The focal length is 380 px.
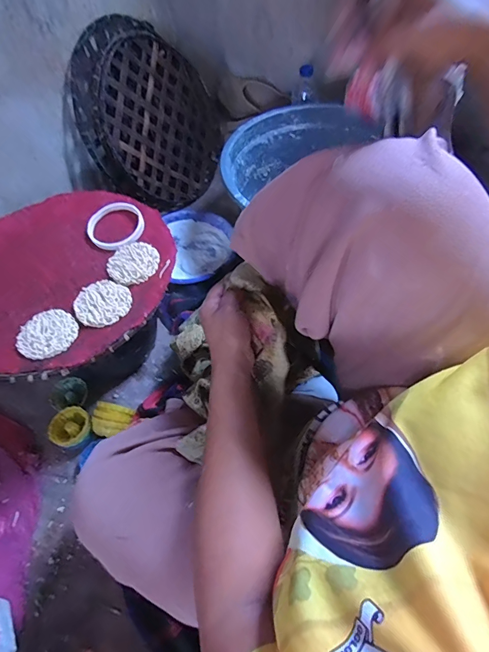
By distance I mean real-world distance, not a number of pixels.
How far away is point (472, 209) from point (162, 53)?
2.793 feet

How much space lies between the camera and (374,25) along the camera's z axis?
0.921ft

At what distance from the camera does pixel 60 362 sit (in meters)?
0.48

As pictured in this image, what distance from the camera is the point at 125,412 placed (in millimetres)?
625

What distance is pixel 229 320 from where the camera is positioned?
40.2 centimetres

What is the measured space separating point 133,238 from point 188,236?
31.5 cm

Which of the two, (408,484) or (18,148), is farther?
(18,148)

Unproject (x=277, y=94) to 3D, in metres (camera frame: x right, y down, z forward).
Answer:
(0.094, -0.662, 1.096)

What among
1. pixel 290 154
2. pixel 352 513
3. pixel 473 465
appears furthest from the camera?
pixel 290 154

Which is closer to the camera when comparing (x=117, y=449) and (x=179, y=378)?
(x=117, y=449)

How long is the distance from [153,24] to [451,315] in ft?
3.14

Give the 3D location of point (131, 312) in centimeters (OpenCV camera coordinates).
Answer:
(-15.6, -1.9, 52.9)

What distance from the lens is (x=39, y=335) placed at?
503 mm

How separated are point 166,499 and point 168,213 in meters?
0.71

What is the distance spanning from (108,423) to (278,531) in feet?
1.19

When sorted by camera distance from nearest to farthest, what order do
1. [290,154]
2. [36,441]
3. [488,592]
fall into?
[488,592], [36,441], [290,154]

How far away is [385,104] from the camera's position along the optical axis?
0.35 m

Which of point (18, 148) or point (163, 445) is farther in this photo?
point (18, 148)

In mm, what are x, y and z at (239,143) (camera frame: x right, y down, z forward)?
(-11, -391, 819)

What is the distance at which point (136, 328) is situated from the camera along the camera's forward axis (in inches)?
20.22

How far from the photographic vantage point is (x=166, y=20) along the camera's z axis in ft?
2.92

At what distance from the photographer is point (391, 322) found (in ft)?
1.02

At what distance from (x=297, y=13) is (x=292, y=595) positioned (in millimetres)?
1242
